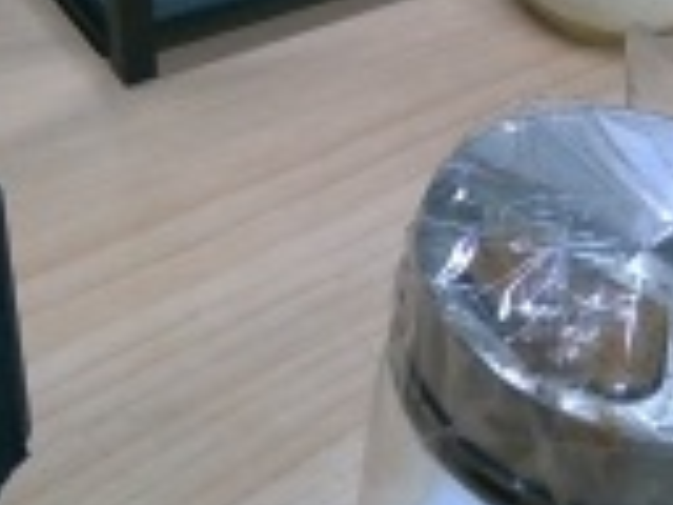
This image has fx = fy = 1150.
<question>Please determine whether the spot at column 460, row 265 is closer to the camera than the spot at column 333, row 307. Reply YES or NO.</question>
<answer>YES</answer>
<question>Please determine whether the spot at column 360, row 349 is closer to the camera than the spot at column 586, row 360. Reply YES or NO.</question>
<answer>NO</answer>
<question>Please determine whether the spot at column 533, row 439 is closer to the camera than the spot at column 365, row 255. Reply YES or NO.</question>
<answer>YES</answer>
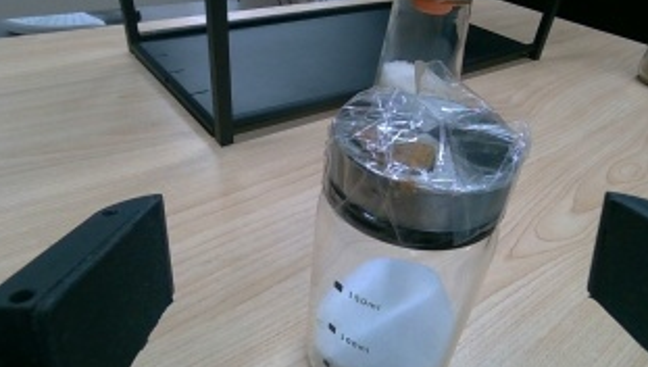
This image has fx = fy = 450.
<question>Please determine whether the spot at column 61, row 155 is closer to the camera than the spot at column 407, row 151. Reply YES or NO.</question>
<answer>NO</answer>
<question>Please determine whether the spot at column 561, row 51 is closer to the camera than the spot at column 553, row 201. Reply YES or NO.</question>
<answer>NO</answer>
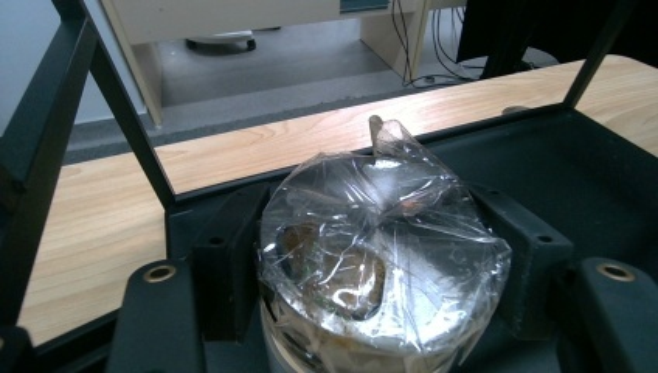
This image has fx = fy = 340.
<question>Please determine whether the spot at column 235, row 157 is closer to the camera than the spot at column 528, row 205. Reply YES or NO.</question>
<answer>NO</answer>
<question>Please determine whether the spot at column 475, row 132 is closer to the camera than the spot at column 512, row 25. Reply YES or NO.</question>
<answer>YES</answer>
